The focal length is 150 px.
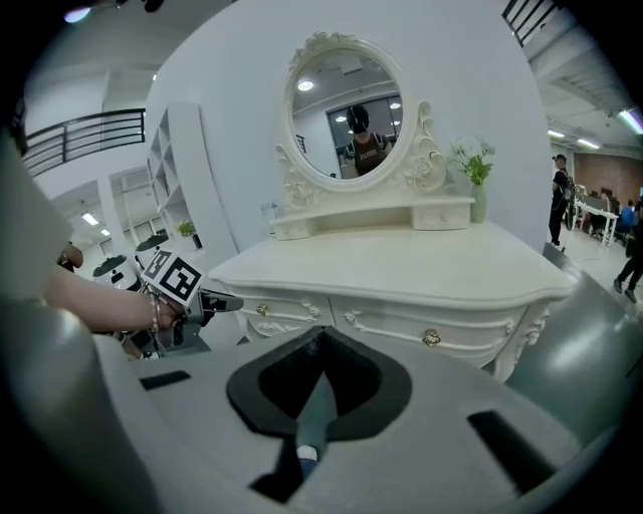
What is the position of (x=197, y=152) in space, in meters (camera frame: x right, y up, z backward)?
(-0.906, 0.716, -0.773)

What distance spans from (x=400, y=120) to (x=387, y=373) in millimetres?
670

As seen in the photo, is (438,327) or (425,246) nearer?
(438,327)

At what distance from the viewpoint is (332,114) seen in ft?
1.593

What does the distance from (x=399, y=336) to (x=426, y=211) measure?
1.139 ft

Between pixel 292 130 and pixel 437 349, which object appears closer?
pixel 437 349

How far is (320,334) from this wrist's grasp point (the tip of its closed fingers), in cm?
1.3

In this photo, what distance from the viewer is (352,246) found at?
1.399 feet

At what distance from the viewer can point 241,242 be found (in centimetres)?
105.5

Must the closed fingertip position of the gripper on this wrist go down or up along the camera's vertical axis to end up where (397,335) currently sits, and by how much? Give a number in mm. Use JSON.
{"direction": "down", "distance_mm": 116}

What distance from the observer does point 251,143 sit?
2.171 feet

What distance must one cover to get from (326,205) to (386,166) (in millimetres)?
284

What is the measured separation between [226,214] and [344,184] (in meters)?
0.922

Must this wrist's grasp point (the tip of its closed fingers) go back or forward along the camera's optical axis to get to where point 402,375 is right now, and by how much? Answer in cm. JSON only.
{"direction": "back", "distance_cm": 5.7}

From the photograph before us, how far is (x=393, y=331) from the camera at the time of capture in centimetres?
26.8

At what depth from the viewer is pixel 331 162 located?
0.571m

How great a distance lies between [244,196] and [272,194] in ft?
0.804

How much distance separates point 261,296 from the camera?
382 mm

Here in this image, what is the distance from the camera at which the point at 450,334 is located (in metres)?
0.196

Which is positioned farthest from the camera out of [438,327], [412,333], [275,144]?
[275,144]

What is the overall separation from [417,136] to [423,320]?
21.66 inches

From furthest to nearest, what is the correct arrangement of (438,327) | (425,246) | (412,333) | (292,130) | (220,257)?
(220,257) → (292,130) → (425,246) → (412,333) → (438,327)

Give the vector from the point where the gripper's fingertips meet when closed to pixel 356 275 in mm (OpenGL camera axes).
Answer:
(68, 8, -179)

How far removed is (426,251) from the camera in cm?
30.3

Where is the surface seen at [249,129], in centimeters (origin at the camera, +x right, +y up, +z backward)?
(-39.8, 65.8, -62.8)

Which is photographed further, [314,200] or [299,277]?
[314,200]

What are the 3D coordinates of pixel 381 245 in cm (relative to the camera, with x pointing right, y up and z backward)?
(15.2, 1.8, -38.9)
